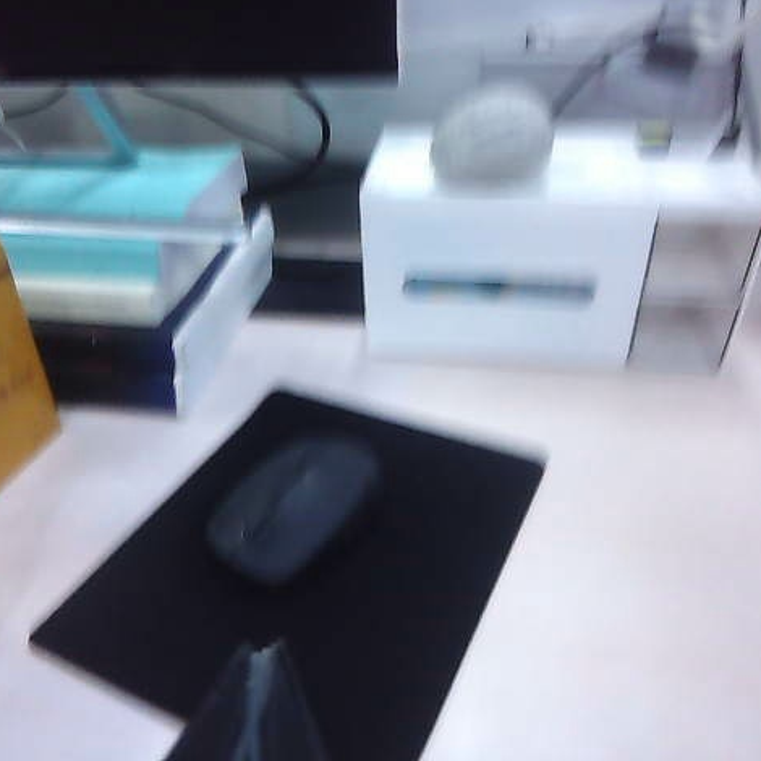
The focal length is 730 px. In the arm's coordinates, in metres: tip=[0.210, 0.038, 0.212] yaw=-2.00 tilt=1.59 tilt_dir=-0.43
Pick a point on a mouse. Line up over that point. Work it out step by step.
Mouse: at (292, 505)
Going straight down, the gripper lands: below the image
Error right in the image ≈ -0.026 m
Error up in the image ≈ 0.210 m
Image right, in the arm's axes = (cos(yaw), sin(yaw)) = (cos(-2.00), sin(-2.00)) = (-0.416, -0.909)
Image up, in the arm's axes = (-sin(yaw), cos(yaw)) = (0.909, -0.416)
Move = error right * image right + error up * image up = -0.026 * (-0.416, -0.909) + 0.210 * (0.909, -0.416) = (0.202, -0.064) m
Goal = tip + move = (0.210, 0.038) + (0.202, -0.064) = (0.412, -0.026) m
Distance to move = sqrt(0.202^2 + (-0.064)^2) = 0.212 m
Already lined up (within 0.02 m)? 0.212 >= 0.02, so no
